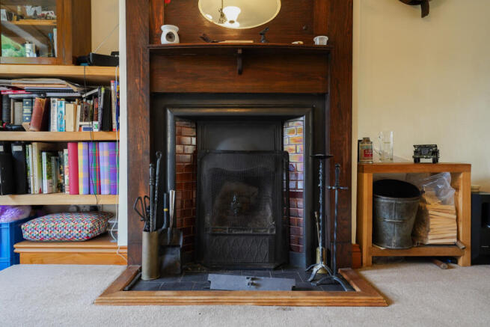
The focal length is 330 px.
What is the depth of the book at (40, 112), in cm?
204.5
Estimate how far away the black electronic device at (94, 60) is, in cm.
209.0
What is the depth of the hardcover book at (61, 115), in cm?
205.0
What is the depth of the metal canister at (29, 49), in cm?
208.0
